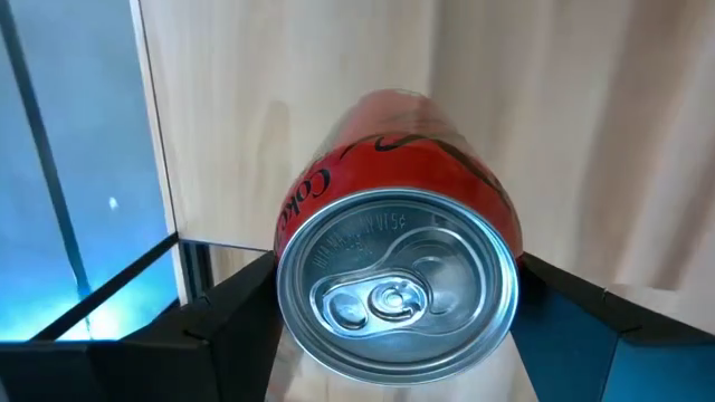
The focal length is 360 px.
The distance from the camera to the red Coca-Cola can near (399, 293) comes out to 0.08 meters.
